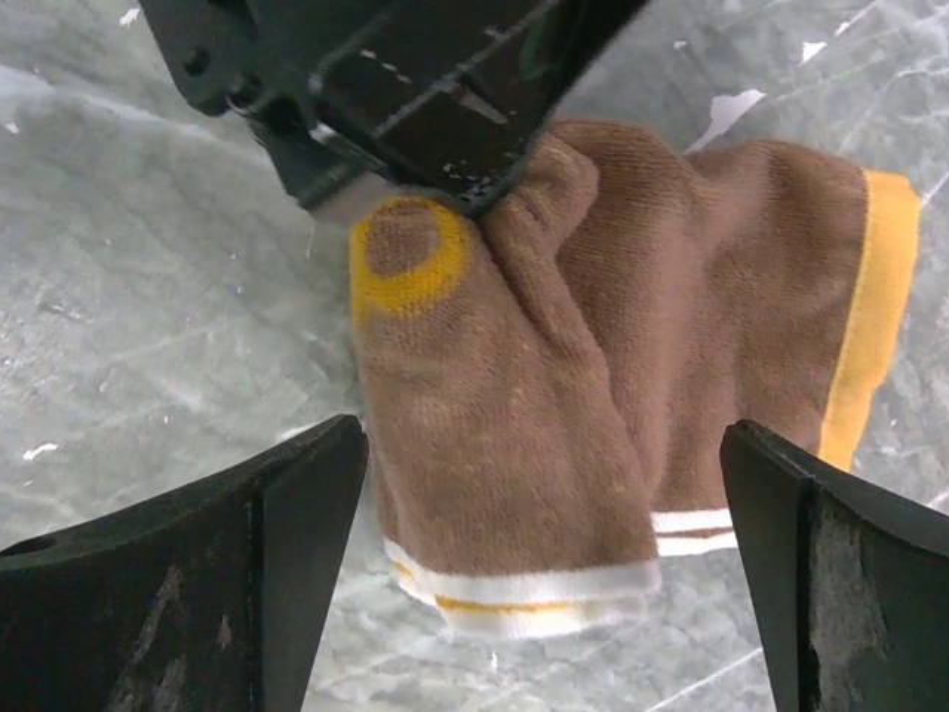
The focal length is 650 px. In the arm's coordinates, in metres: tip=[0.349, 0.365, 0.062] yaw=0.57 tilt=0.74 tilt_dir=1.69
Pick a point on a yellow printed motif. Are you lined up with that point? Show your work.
Yellow printed motif: at (404, 292)
Where the gripper would land if it went straight down: (541, 433)
Gap right in the image ≈ -0.028 m
Gap up in the image ≈ 0.032 m
Image right, in the arm's axes = (cos(yaw), sin(yaw)) = (cos(0.57), sin(0.57)) = (0.842, 0.540)
Image up, in the arm's axes = (-sin(yaw), cos(yaw)) = (-0.540, 0.842)
Move = gap right · image right + gap up · image up = -0.028 · (0.842, 0.540) + 0.032 · (-0.540, 0.842) = (-0.041, 0.012) m
New position = tip + move = (0.349, 0.365) + (-0.041, 0.012) = (0.308, 0.377) m
Distance to move = √((-0.041)² + 0.012²) = 0.043 m
Lined up (within 0.02 m)? 0.043 ≥ 0.02, so no
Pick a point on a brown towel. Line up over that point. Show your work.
Brown towel: at (666, 297)
Where the gripper would land if it went straight down: (541, 433)
Gap right in the image ≈ 0.046 m
Gap up in the image ≈ 0.026 m
Image right, in the arm's axes = (cos(yaw), sin(yaw)) = (cos(0.57), sin(0.57)) = (0.842, 0.540)
Image up, in the arm's axes = (-sin(yaw), cos(yaw)) = (-0.540, 0.842)
Move = gap right · image right + gap up · image up = 0.046 · (0.842, 0.540) + 0.026 · (-0.540, 0.842) = (0.025, 0.047) m
New position = tip + move = (0.349, 0.365) + (0.025, 0.047) = (0.374, 0.412) m
Distance to move = √(0.025² + 0.047²) = 0.053 m
Already lined up (within 0.02 m)? 0.053 ≥ 0.02, so no
